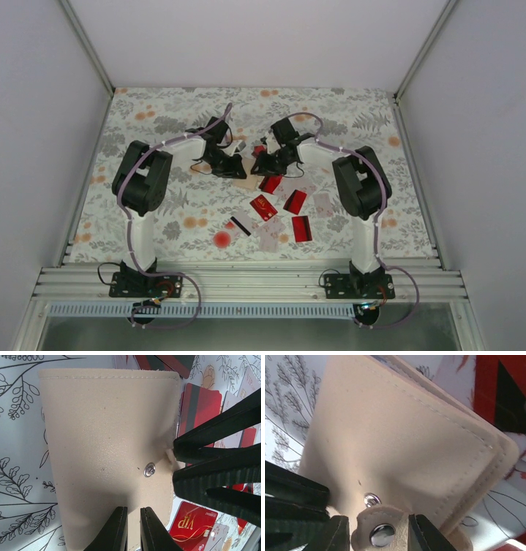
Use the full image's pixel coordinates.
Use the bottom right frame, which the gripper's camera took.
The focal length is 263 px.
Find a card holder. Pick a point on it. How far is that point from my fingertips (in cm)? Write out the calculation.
Where the fingertips would meet: at (382, 528), depth ≈ 9.5 cm
Card holder: at (404, 439), depth ≈ 8.7 cm
Ahead = object depth − fingertip depth = 8.7 − 9.5 = -0.8 cm
Right of the fingertips ≈ 0.7 cm
Down from the fingertips ≈ -3.3 cm
Straight-line distance = √(ahead² + right² + down²) = √((-0.8)² + 0.7² + (-3.3)²) = 3.5 cm
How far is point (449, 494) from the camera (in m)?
0.085
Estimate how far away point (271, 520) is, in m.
0.096
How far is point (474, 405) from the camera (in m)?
0.088
